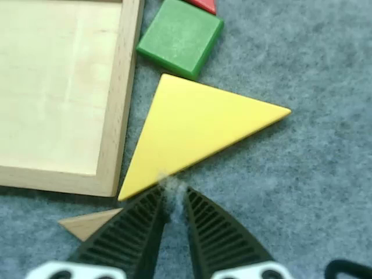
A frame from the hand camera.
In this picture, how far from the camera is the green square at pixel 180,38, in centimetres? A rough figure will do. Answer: 14 centimetres
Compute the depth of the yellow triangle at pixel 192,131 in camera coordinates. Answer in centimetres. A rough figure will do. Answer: 13 centimetres
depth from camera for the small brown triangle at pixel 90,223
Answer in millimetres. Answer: 127 millimetres
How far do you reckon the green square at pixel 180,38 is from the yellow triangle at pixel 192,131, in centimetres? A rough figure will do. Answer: 5 centimetres
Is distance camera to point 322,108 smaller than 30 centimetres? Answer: Yes
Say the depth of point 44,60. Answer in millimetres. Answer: 146 millimetres
